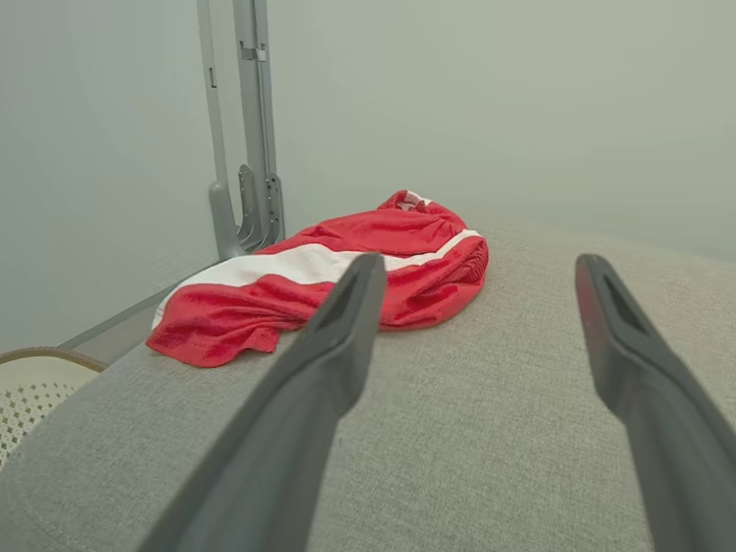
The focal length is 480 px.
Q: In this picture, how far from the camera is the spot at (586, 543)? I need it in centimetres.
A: 23.4 centimetres
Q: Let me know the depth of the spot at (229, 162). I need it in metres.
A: 1.072 metres
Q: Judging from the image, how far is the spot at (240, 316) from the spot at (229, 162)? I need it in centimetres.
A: 76.1 centimetres
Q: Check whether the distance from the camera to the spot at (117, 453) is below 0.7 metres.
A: yes
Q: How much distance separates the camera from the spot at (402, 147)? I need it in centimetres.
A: 96.0 centimetres
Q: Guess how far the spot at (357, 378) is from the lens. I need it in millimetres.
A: 88 millimetres
